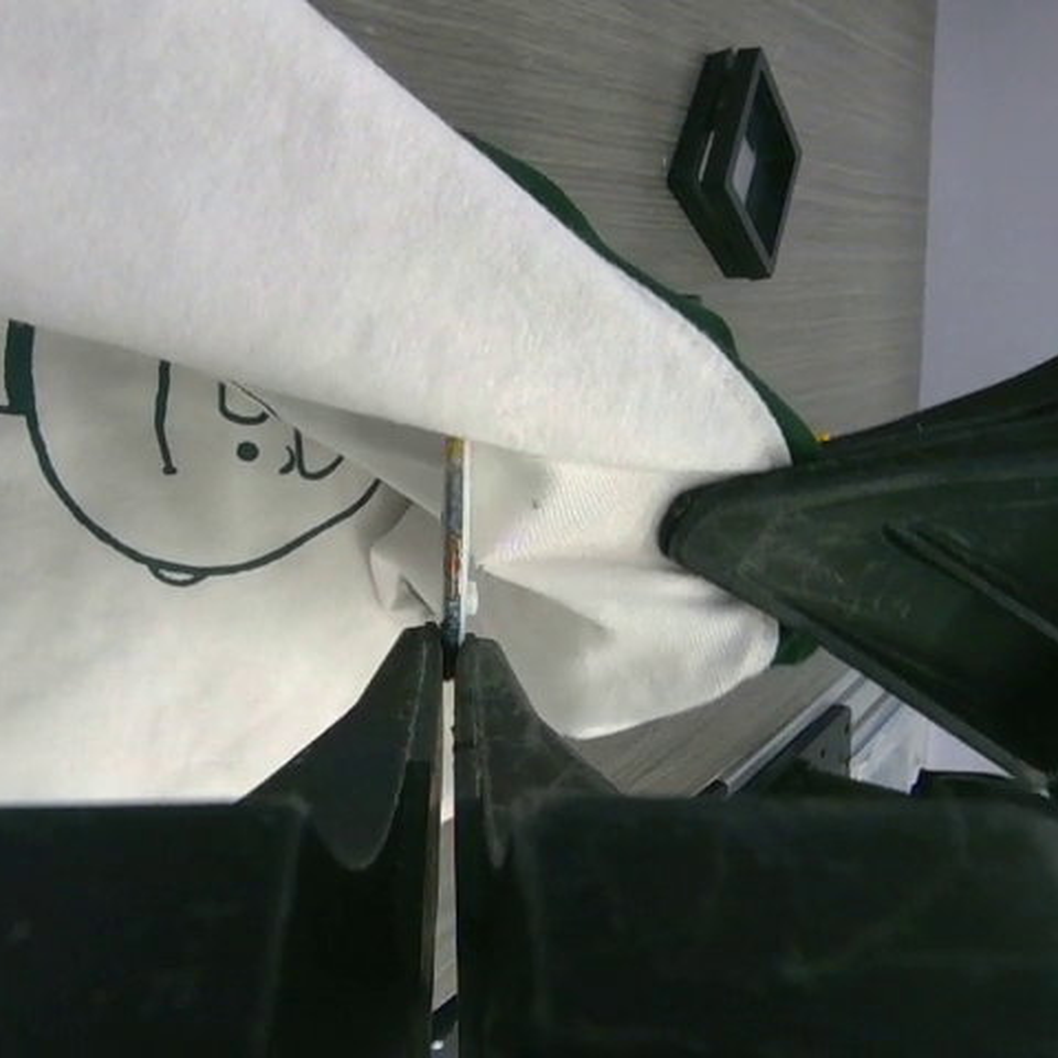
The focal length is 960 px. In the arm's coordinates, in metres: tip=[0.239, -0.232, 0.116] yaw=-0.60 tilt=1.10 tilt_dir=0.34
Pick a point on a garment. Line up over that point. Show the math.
Garment: pixel (40, 309)
Going straight down, the gripper lands at: (154, 599)
Gap right in the image ~ -0.047 m
Gap up in the image ~ 0.050 m
Image right, in the arm's axes = (cos(yaw), sin(yaw)) = (cos(-0.60), sin(-0.60)) = (0.825, -0.565)
Image up, in the arm's axes = (-sin(yaw), cos(yaw)) = (0.565, 0.825)
Move = gap right * image right + gap up * image up = -0.047 * (0.825, -0.565) + 0.050 * (0.565, 0.825) = (-0.011, 0.068) m
Goal = tip + move = (0.239, -0.232) + (-0.011, 0.068) = (0.228, -0.164) m
Distance to move = sqrt((-0.011)**2 + 0.068**2) = 0.069 m
Lined up before the move (within 0.02 m)? 0.069 >= 0.02, so no
